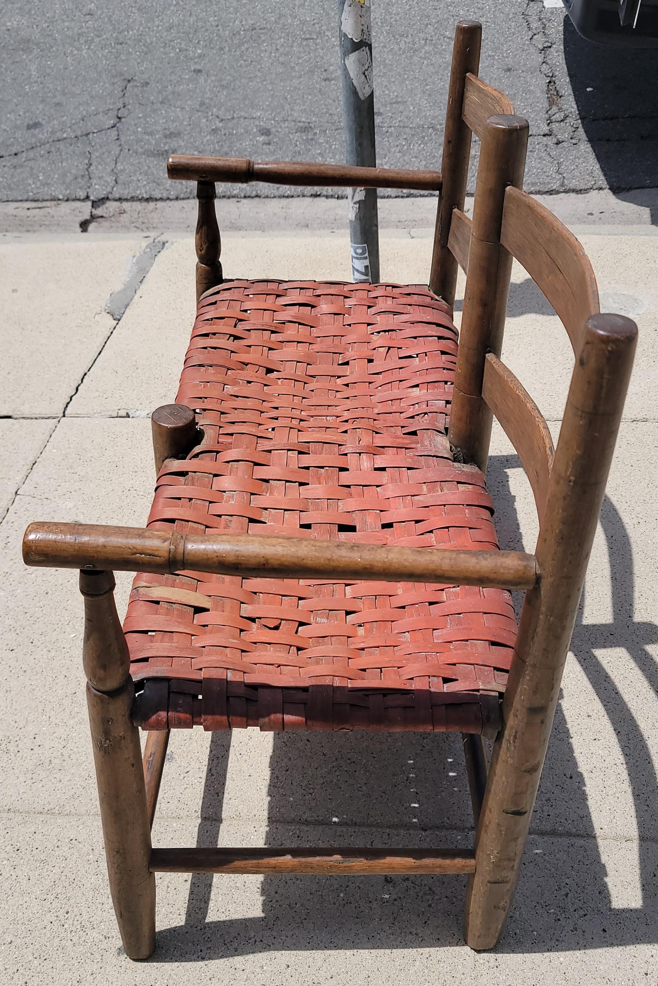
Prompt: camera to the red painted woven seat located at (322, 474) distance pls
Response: 170.5 centimetres.

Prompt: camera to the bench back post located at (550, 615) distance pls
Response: 134.7 centimetres.

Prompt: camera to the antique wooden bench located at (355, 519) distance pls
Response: 163.8 centimetres.

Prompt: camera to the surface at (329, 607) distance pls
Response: 153.7 centimetres.

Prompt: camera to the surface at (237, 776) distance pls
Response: 182.0 centimetres.

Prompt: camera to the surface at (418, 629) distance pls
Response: 150.9 centimetres.

